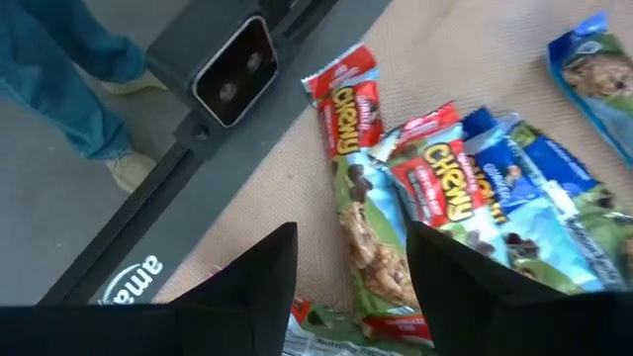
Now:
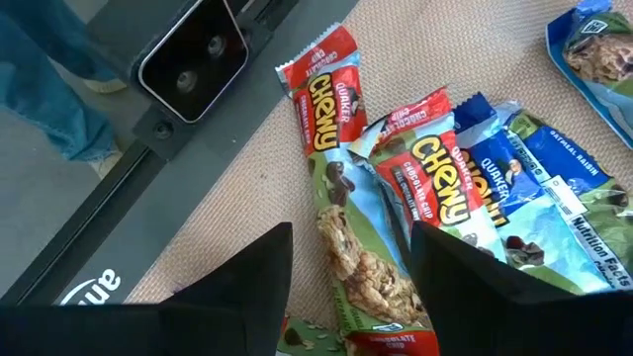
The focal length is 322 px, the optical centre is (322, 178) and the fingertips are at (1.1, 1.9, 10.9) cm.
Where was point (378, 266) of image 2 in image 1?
[393, 256]
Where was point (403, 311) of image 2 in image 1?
[412, 297]
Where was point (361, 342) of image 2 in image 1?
[376, 325]
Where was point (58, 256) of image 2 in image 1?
[108, 243]
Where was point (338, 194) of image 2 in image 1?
[359, 192]
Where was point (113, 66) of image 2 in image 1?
[174, 81]
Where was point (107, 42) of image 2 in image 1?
[168, 60]
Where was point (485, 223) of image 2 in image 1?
[487, 221]
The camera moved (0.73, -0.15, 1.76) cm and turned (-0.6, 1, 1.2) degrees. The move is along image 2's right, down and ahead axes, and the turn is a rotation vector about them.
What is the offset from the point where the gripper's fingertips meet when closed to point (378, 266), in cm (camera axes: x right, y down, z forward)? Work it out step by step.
Match in image 1: (393, 256)
Lens distortion: small
Without the rotation = (393, 256) rotated by (0.6, -1, -1.2) degrees = (389, 251)
Parallax in y = 251 − 266 = -15 px
Pixels from centre = 251 − 178 = 73 px
Depth = (focal length × move down − pixels from centre × move ahead) ÷ parallax = (322 × (-0.15) − 73 × 1.76) ÷ (-15) = (-48.3 − 128.48) ÷ (-15) = -176.78 ÷ (-15) = 11.8 cm
Right of the camera = (x − centre x) × depth ÷ focal length = (378 − 322) × 11.8 ÷ 322 = 2.1 cm
Down from the camera = (y − centre y) × depth ÷ focal length = (266 − 178) × 11.8 ÷ 322 = 3.2 cm
From the fingertips = (right, down, depth) − fingertips = (2.1, 3.2, 11.8) − (1.1, 1.9, 10.9) = (1.0, 1.3, 0.9) cm
Between the fingers? maybe
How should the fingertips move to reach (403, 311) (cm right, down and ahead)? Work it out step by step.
Match in image 1: (412, 297)
Lens distortion: small
Without the rotation = (412, 297) rotated by (0.6, -1, -1.2) degrees = (408, 291)
Parallax in y = 291 − 311 = -20 px
Pixels from centre = 291 − 178 = 113 px
Depth = (focal length × move down − pixels from centre × move ahead) ÷ parallax = (322 × (-0.15) − 113 × 1.76) ÷ (-20) = (-48.3 − 198.88) ÷ (-20) = -247.18 ÷ (-20) = 12.4 cm
Right of the camera = (x − centre x) × depth ÷ focal length = (403 − 322) × 12.4 ÷ 322 = 3.1 cm
Down from the camera = (y − centre y) × depth ÷ focal length = (311 − 178) × 12.4 ÷ 322 = 5.1 cm
From the fingertips = (right, down, depth) − fingertips = (3.1, 5.1, 12.4) − (1.1, 1.9, 10.9) = (2.0, 3.2, 1.5) cm
Between the fingers? no
